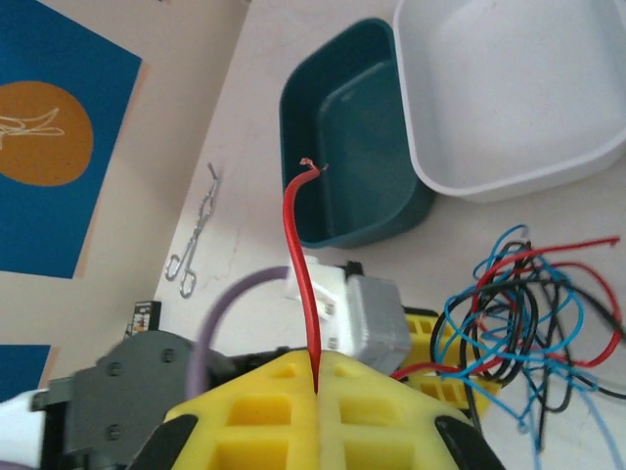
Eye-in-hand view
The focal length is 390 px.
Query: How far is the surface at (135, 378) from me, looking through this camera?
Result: approximately 17.4 centimetres
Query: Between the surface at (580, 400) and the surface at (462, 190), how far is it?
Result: approximately 17.4 centimetres
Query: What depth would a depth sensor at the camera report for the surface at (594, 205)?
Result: approximately 29.5 centimetres
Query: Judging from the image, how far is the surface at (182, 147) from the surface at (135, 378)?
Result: approximately 66.4 centimetres
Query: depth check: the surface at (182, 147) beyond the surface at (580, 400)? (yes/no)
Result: yes
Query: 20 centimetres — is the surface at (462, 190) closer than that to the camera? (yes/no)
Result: no
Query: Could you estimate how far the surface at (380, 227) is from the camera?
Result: approximately 35.1 centimetres
